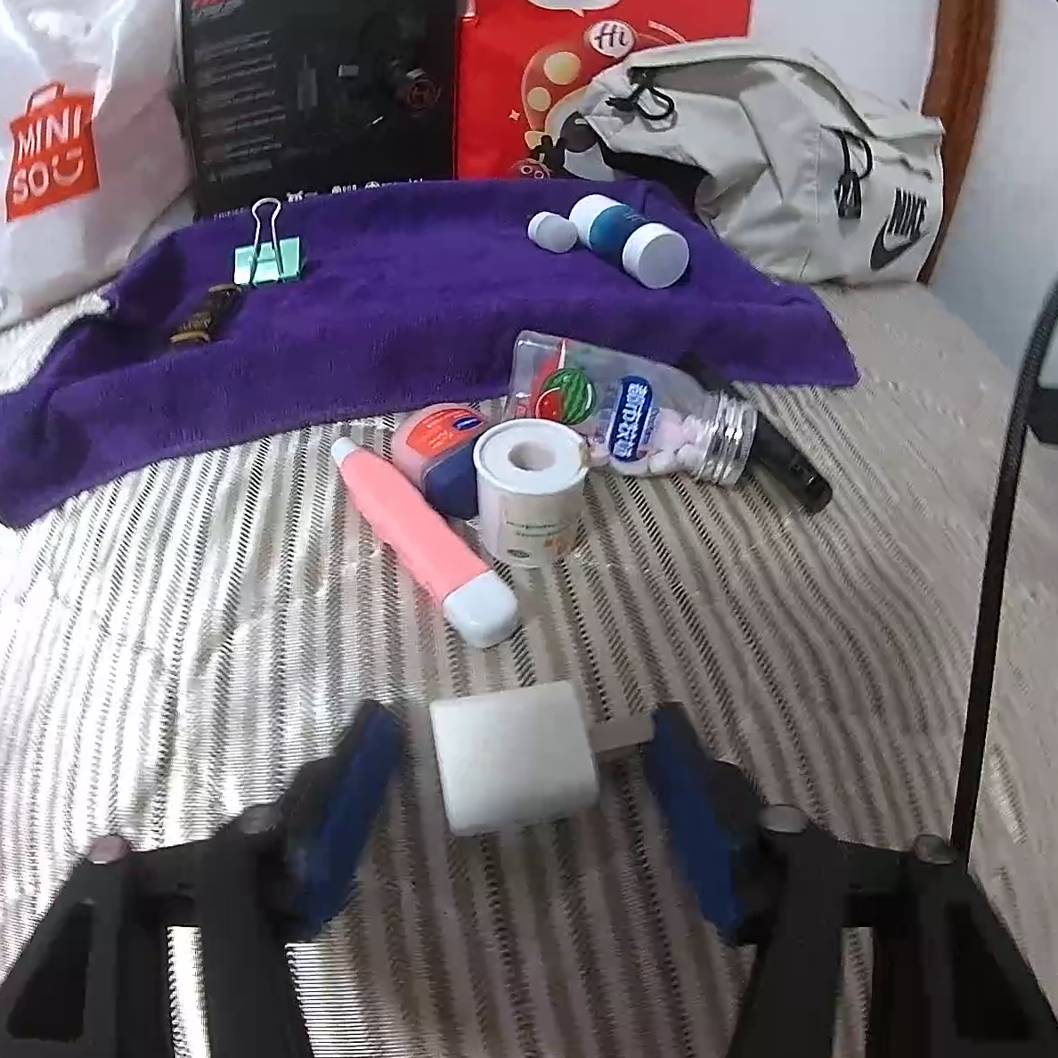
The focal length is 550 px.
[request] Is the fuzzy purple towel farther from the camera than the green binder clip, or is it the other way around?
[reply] The green binder clip
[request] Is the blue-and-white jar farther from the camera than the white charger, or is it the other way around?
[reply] The blue-and-white jar
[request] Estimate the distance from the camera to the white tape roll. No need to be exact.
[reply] 13 cm
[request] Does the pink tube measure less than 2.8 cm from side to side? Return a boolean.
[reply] True
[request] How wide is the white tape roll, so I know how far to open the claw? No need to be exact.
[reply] 3 cm
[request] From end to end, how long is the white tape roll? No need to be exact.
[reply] 4 cm
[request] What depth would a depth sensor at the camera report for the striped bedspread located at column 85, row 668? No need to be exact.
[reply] 12 cm
